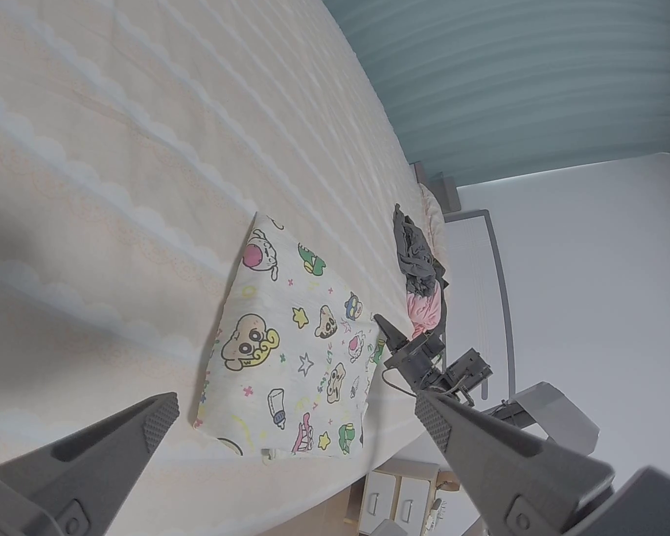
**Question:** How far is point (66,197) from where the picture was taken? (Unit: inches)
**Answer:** approximately 3.9in

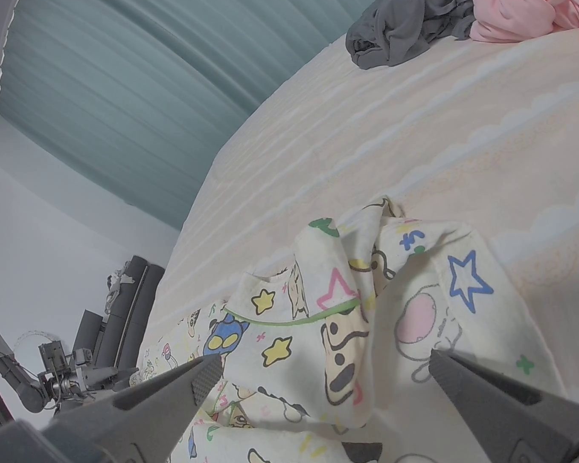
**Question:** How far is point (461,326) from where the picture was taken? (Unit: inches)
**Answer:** approximately 3.0in

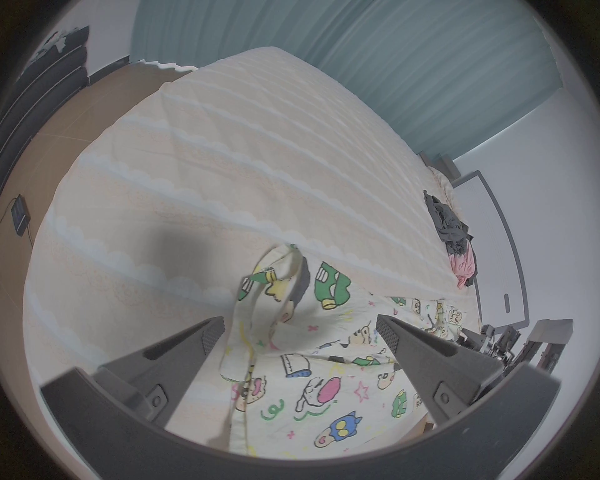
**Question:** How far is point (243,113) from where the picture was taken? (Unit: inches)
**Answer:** approximately 8.1in

